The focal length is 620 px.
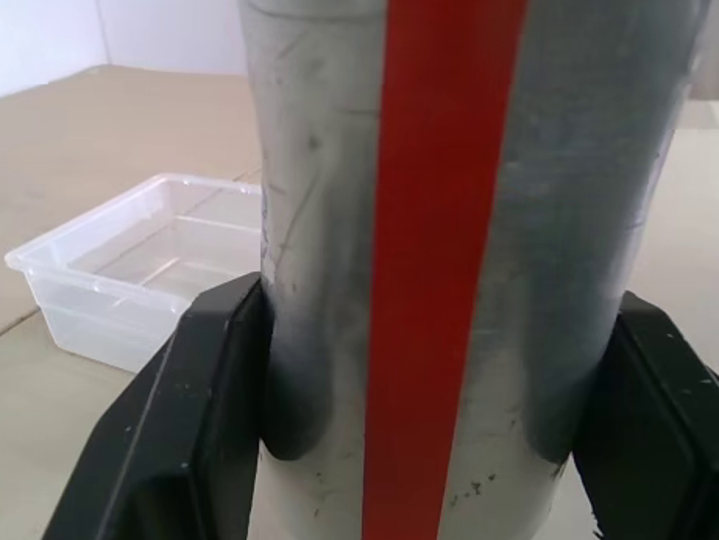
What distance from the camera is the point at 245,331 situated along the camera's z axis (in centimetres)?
7.7

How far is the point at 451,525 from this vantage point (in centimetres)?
8.1

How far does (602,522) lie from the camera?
3.06 inches

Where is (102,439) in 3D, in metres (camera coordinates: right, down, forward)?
(-0.027, 0.018, 0.063)

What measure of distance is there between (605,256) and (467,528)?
0.04m

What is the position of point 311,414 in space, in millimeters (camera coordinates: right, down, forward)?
(-6, 18, 77)

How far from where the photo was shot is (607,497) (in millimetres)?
77

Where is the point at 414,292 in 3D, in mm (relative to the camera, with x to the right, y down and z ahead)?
(6, 2, 63)

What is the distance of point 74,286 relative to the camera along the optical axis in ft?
0.77

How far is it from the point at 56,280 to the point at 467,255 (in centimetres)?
21.4

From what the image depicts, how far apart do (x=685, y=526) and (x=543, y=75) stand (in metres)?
0.05

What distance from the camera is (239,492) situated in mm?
73

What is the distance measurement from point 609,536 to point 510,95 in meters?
0.06

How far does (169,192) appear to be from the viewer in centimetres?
32.0

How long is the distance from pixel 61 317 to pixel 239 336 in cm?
20.2

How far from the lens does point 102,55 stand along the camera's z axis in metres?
0.81

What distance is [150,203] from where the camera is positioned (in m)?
0.31

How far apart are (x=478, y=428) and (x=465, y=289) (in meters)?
0.02
